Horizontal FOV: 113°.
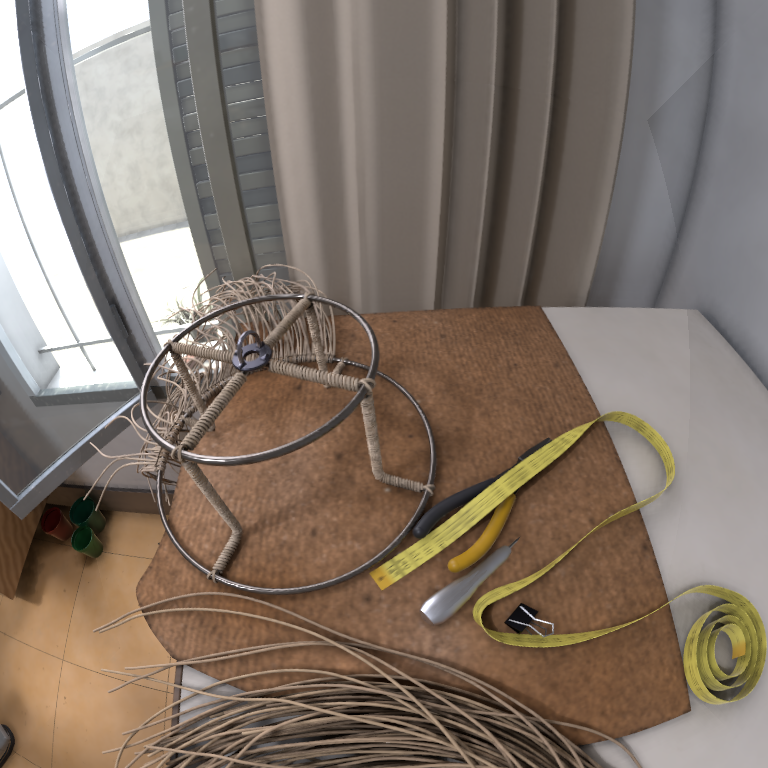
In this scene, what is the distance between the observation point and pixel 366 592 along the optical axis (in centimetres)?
24.4

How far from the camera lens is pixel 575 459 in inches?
12.45

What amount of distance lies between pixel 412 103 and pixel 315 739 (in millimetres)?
616

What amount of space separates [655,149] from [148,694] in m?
1.608

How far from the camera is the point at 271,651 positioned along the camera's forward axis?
21.1 centimetres

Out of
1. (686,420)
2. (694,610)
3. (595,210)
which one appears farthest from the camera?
(595,210)

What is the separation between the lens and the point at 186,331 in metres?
0.285

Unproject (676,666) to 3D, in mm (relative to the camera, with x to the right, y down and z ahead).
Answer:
(211, 204, 171)

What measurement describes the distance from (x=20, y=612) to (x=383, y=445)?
1483mm

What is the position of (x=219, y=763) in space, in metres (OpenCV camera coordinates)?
(-0.099, 0.229, 0.139)

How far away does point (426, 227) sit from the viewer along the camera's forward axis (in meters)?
0.508

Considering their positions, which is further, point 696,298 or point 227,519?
point 696,298

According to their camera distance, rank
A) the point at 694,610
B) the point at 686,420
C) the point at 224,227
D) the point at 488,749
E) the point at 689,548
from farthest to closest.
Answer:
the point at 224,227 > the point at 686,420 > the point at 689,548 > the point at 694,610 > the point at 488,749

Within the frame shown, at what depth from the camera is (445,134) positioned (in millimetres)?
425

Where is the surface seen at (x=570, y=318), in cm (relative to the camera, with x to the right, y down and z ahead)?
(25.4, -8.9, 48.4)

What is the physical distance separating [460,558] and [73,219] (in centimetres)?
68.9

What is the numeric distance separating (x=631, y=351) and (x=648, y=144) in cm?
34.8

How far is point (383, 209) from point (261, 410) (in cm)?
32.3

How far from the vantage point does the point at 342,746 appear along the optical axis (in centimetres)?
15.8

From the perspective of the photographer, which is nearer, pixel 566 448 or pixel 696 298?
pixel 566 448

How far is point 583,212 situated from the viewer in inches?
17.73

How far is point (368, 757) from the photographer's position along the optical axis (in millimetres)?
154

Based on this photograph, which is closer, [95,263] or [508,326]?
[508,326]
